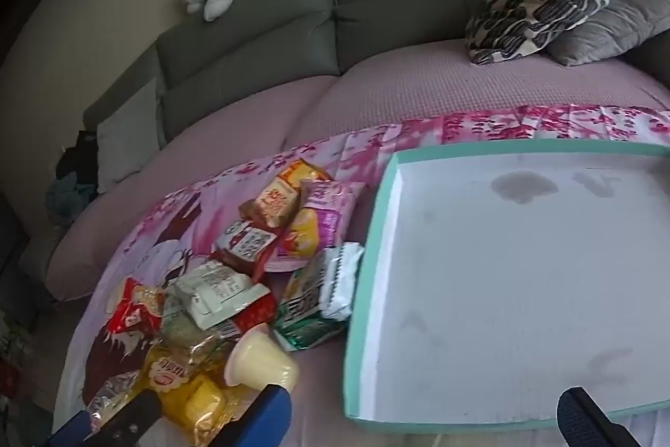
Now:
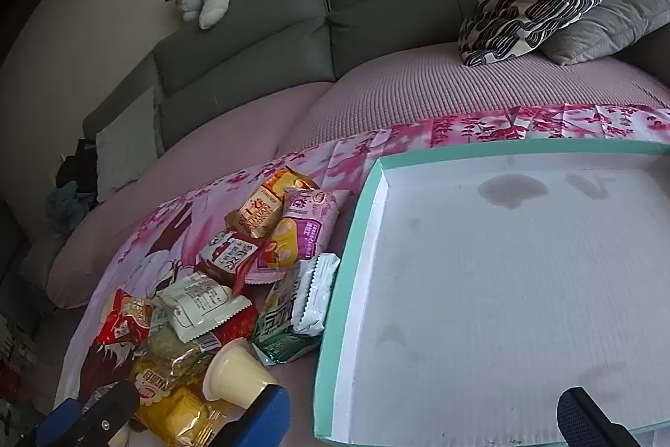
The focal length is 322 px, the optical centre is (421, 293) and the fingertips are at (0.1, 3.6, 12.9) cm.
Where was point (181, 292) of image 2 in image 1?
[198, 280]
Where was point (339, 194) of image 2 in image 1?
[355, 186]
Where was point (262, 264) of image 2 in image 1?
[282, 252]
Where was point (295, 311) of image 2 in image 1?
[323, 297]
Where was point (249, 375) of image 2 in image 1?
[271, 361]
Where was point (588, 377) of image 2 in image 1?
[597, 362]
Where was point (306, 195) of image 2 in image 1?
[323, 186]
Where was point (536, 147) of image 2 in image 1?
[545, 146]
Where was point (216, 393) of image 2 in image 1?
[238, 379]
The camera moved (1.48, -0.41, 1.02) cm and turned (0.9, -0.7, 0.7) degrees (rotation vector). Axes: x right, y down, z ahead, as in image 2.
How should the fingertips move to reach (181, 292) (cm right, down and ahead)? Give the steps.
Match in image 1: (198, 280)
Lens distortion: too large to triangulate
Estimated depth: about 20.3 cm
Right of the camera: about -19.1 cm
Down from the camera: about -0.2 cm
From the fingertips = (right, down, depth) - fingertips = (-19.1, -0.2, 20.3) - (0.1, 3.6, 12.9) = (-19.2, -3.8, 7.4) cm
Between the fingers? no
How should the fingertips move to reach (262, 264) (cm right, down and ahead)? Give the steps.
Match in image 1: (282, 252)
Lens distortion: too large to triangulate
Estimated depth: about 21.6 cm
Right of the camera: about -11.8 cm
Down from the camera: about -2.2 cm
From the fingertips = (right, down, depth) - fingertips = (-11.8, -2.2, 21.6) - (0.1, 3.6, 12.9) = (-11.9, -5.8, 8.7) cm
Between the fingers? no
